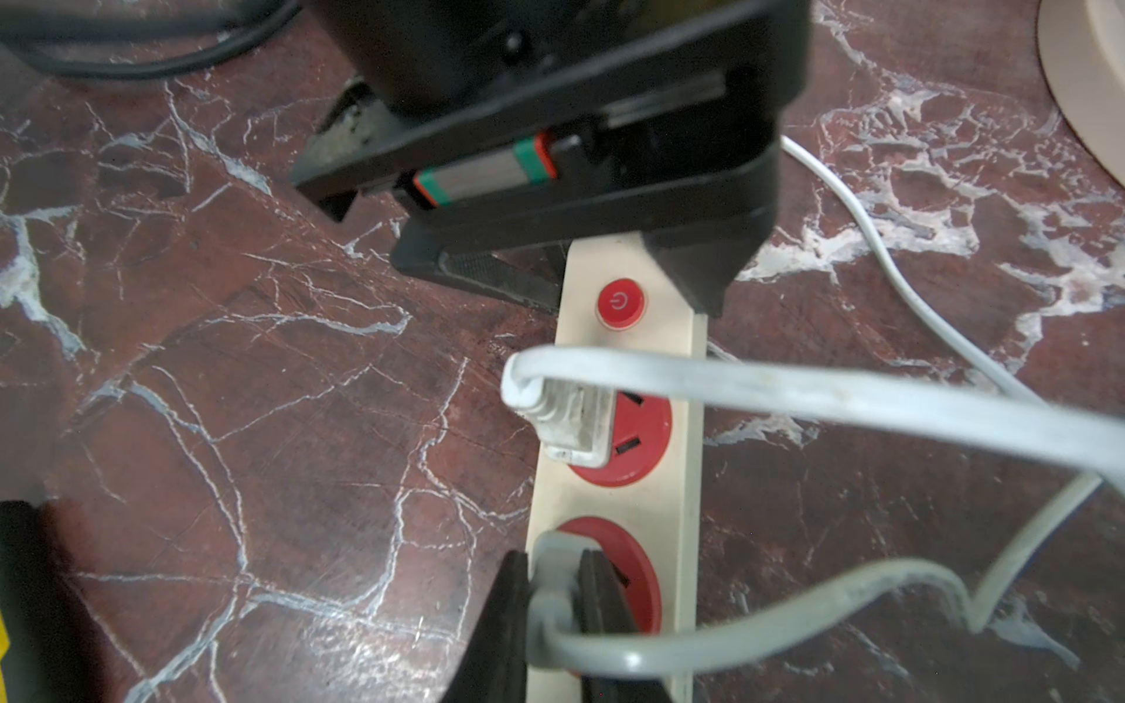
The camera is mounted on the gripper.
**Question:** Compute the depth of the marble table at (244, 395) in camera coordinates. Use cm. Roughly is fine.
**Answer:** 16 centimeters.

**Question:** I'd like the distance from the camera to the red button at (621, 303). Use cm. Roughly is fine.
**Answer:** 13 centimeters.

**Question:** What is the true 3D distance from the marble table at (244, 395) to the power strip at (686, 486)? Use cm. Roughly is fine.
**Answer:** 18 centimeters.

